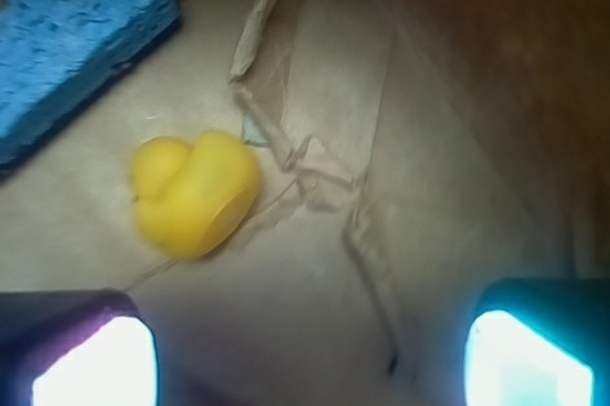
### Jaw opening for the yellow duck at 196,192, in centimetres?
2.8 centimetres

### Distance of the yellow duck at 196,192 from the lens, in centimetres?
9.4 centimetres

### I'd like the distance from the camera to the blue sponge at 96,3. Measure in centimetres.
9.8 centimetres

